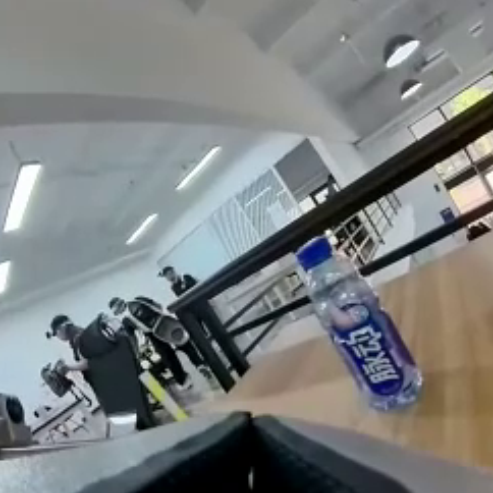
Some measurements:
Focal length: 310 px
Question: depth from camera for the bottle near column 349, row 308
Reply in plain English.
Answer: I'd say 29.9 centimetres.

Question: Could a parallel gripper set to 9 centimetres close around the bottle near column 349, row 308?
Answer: yes

